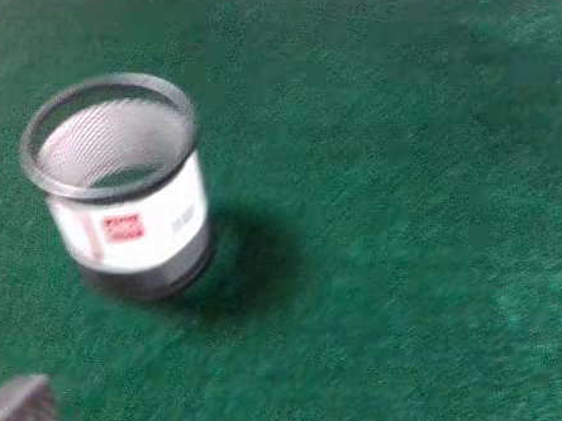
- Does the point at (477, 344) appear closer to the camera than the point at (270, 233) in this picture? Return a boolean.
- True
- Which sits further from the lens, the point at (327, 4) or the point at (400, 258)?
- The point at (327, 4)
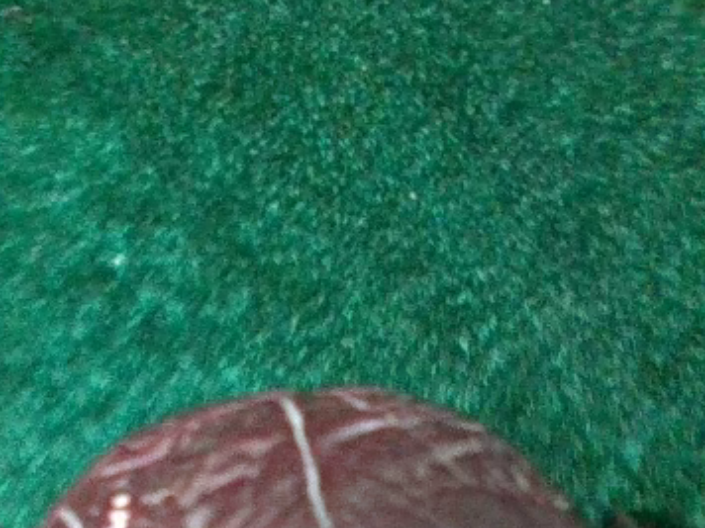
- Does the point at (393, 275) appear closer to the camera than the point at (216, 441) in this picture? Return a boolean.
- False
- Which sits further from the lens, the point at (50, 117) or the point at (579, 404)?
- The point at (579, 404)
